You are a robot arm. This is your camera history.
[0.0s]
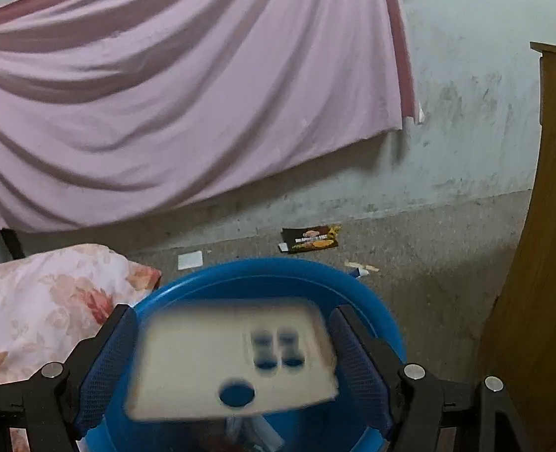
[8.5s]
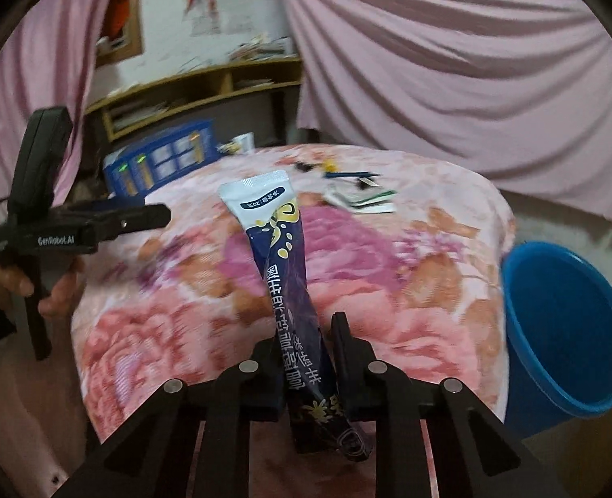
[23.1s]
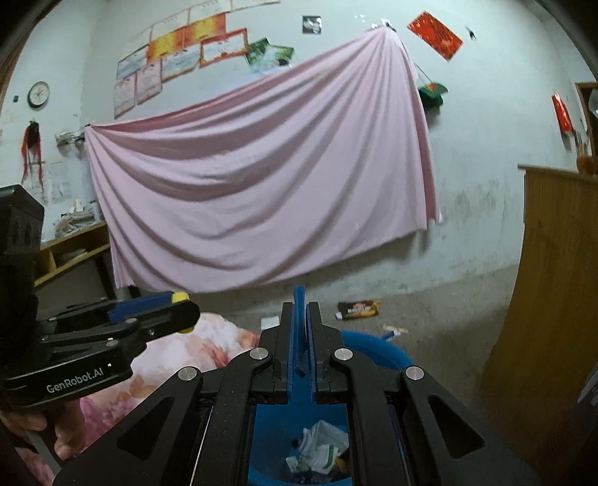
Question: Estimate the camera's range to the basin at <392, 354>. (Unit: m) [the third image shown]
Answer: 0.263 m

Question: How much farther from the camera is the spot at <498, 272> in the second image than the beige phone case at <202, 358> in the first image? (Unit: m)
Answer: 0.071 m

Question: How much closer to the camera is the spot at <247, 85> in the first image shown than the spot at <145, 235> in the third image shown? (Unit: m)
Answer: 0.130 m

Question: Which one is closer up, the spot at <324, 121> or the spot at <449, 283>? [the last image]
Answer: the spot at <324, 121>

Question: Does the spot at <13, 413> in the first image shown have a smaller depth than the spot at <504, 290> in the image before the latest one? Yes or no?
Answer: yes

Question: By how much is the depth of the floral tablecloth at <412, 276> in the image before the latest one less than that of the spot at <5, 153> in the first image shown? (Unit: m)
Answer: 0.608 m

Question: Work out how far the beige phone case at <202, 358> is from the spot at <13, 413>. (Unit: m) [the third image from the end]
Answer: 0.062 m

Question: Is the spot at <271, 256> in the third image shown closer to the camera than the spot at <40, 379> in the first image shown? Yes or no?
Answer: no

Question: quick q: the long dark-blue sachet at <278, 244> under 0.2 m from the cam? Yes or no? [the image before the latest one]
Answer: yes

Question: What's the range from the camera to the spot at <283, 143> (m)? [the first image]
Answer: 0.946 m

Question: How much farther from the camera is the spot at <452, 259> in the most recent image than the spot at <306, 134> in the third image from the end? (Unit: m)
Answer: 0.146 m

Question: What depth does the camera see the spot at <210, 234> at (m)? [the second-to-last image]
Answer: 0.199 m

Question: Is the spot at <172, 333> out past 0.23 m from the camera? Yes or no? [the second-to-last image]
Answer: no

